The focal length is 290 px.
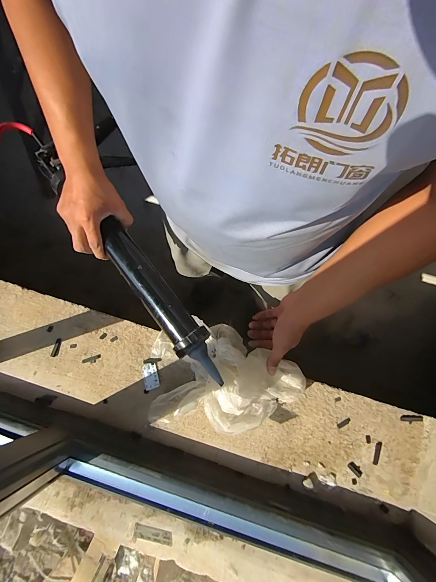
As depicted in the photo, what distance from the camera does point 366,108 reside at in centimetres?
15.6

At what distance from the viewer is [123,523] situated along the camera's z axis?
51.0cm

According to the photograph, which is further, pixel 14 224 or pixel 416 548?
pixel 14 224

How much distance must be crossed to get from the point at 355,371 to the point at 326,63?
163.3 cm

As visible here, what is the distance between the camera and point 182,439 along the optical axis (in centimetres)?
55.0

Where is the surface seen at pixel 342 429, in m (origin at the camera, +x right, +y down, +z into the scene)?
(0.245, 0.271, 0.566)

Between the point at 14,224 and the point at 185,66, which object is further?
the point at 14,224

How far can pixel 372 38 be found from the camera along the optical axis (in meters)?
0.13

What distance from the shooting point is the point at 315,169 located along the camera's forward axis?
0.655 feet

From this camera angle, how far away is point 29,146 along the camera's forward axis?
1218 mm

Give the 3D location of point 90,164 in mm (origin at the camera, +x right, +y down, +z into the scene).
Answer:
(-193, -191, 435)

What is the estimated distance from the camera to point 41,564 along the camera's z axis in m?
1.11

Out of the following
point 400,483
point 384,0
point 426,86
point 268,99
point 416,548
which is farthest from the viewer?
point 400,483

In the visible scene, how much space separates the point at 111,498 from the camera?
0.53 metres

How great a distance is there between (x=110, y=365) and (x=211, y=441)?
0.25 m

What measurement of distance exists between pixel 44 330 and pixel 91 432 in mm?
232

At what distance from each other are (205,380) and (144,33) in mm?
492

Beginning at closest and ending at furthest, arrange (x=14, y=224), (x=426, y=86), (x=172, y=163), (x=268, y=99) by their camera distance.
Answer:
1. (x=426, y=86)
2. (x=268, y=99)
3. (x=172, y=163)
4. (x=14, y=224)

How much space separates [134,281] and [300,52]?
38.6 cm

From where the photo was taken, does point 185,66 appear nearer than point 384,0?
No

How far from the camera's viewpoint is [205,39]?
162 millimetres

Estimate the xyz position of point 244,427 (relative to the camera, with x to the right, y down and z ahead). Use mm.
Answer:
(45, 236, 499)

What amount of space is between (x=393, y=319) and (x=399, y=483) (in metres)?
1.20
